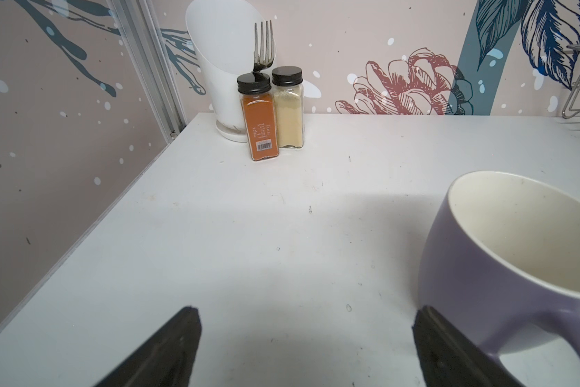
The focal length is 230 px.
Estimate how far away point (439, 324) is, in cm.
8.0
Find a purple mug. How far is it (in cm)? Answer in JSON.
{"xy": [496, 261], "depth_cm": 10.6}
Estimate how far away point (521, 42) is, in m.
0.402
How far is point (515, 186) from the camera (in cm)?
15.4
